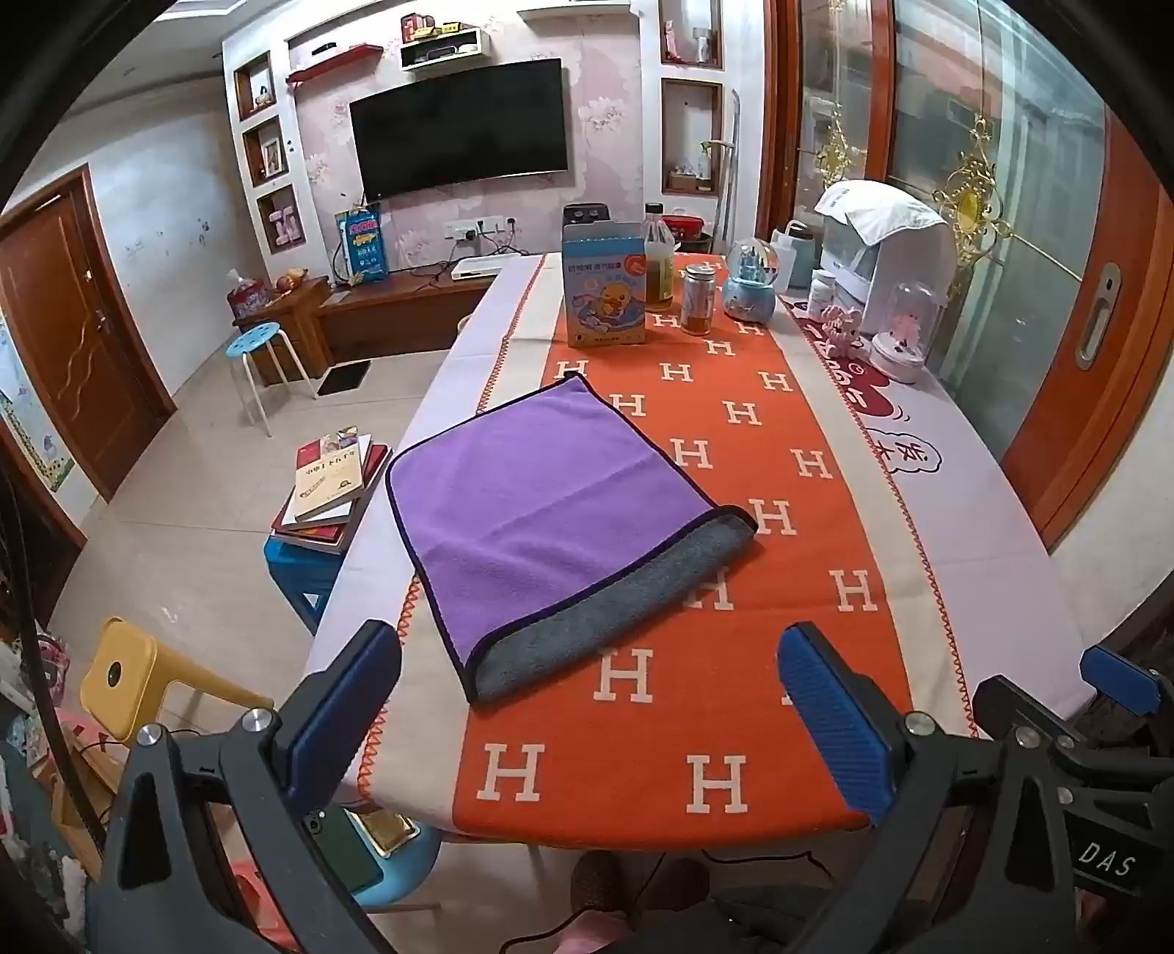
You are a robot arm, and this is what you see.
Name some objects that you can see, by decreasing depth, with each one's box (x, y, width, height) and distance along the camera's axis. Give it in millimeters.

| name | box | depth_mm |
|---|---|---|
| blue stool | [225, 322, 93, 115] | 1588 |
| blue stool | [264, 536, 79, 98] | 780 |
| book | [293, 426, 70, 94] | 773 |
| book | [280, 434, 91, 97] | 727 |
| book | [271, 444, 119, 110] | 722 |
| snow globe | [721, 238, 58, 86] | 699 |
| glass bottle | [643, 203, 32, 106] | 671 |
| silver can | [681, 263, 35, 72] | 637 |
| pink figurine | [820, 305, 43, 53] | 634 |
| snow globe | [870, 282, 70, 102] | 606 |
| pink figurine | [892, 314, 27, 39] | 586 |
| blue cardboard box | [561, 221, 85, 127] | 580 |
| purple cloth | [387, 376, 349, 323] | 451 |

